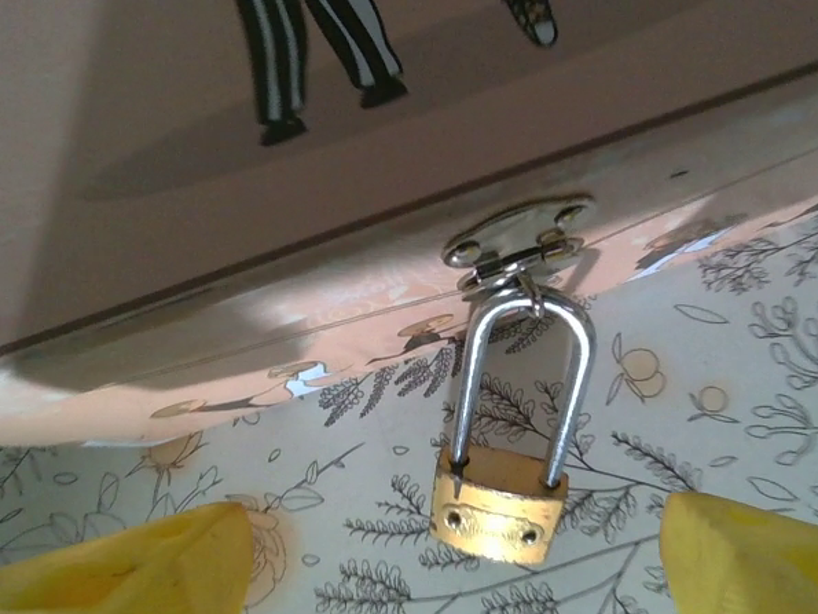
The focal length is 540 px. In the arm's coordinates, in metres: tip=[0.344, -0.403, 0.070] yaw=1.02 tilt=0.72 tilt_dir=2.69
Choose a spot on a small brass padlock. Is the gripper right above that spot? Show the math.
Small brass padlock: at (499, 500)
Where the gripper would land: (465, 513)
Error right in the image ≈ 0.008 m
Error up in the image ≈ 0.004 m
Image right, in the arm's axes = (cos(yaw), sin(yaw)) = (cos(1.02), sin(1.02)) = (0.523, 0.852)
Image up, in the arm's axes = (-sin(yaw), cos(yaw)) = (-0.852, 0.523)
Move = error right × image right + error up × image up = 0.008 × (0.523, 0.852) + 0.004 × (-0.852, 0.523) = (0.001, 0.009) m
Target = tip + move = (0.344, -0.403) + (0.001, 0.009) = (0.345, -0.394) m
Distance to move = √(0.001² + 0.009²) = 0.009 m
Lined up (within 0.02 m)? 0.009 < 0.02, so yes
